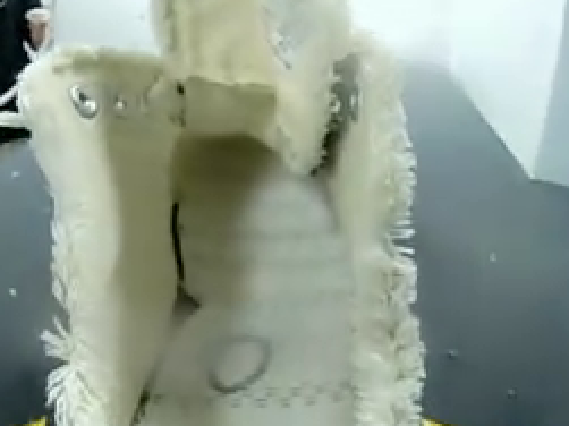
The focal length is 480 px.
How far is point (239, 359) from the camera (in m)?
0.15
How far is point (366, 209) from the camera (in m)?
0.10
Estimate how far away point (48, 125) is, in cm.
10.6
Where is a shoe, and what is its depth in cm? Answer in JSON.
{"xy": [239, 347], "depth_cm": 15.1}
